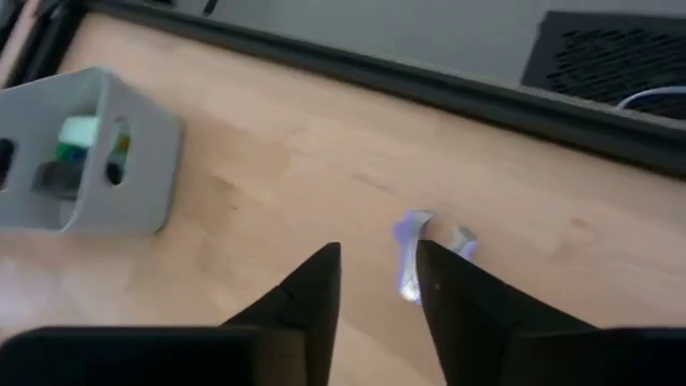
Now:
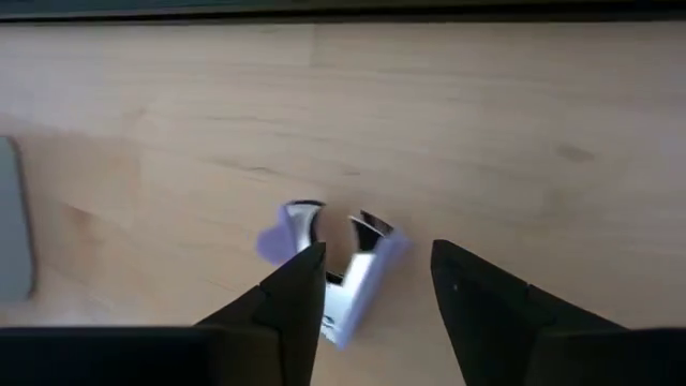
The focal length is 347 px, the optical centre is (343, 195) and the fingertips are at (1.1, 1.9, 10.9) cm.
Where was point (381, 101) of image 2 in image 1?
[474, 168]
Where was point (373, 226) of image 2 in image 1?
[463, 235]
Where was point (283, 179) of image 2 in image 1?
[400, 197]
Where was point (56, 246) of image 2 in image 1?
[193, 202]
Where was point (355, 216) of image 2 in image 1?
[454, 227]
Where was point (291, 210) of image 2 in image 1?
[414, 214]
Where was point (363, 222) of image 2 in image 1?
[458, 231]
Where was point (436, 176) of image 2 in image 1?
[500, 215]
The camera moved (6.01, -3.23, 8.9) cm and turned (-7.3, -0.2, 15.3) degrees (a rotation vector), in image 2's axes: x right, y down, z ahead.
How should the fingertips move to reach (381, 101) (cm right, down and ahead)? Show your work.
Same point in image 1: (474, 168)
Lens distortion: small
With the camera's turn undone = (474, 168) rotated by (7.3, 0.2, -15.3) degrees = (461, 88)
Disparity in x = 461 - 381 = 80 px
Pixels from centre = 461 - 343 = 118 px
Depth = (focal length · move right - pixels from centre · move ahead) / disparity = (347 · 6.01 - 118 · 8.9) / 80 = (2085.47 - 1050.2) / 80 = 1035.27 / 80 = 12.9 cm
Right of the camera = (x - centre x) · depth / focal length = (381 - 343) · 12.9 / 347 = 1.4 cm
Down from the camera = (y - centre y) · depth / focal length = (101 - 195) · 12.9 / 347 = -3.5 cm
From the fingertips = (right, down, depth) - fingertips = (1.4, -3.5, 12.9) - (1.1, 1.9, 10.9) = (0.3, -5.4, 2.0) cm
Between the fingers? no
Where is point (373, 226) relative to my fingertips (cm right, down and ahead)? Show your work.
Same point in image 1: (463, 235)
Lens distortion: small
With the camera's turn undone = (463, 235) rotated by (7.3, 0.2, -15.3) degrees = (465, 158)
Disparity in x = 465 - 373 = 92 px
Pixels from centre = 465 - 343 = 122 px
Depth = (focal length · move right - pixels from centre · move ahead) / disparity = (347 · 6.01 - 122 · 8.9) / 92 = (2085.47 - 1085.8) / 92 = 999.67 / 92 = 10.9 cm
Right of the camera = (x - centre x) · depth / focal length = (373 - 343) · 10.9 / 347 = 0.9 cm
Down from the camera = (y - centre y) · depth / focal length = (226 - 195) · 10.9 / 347 = 1.0 cm
From the fingertips = (right, down, depth) - fingertips = (0.9, 1.0, 10.9) - (1.1, 1.9, 10.9) = (-0.2, -0.9, 0.0) cm
Between the fingers? yes
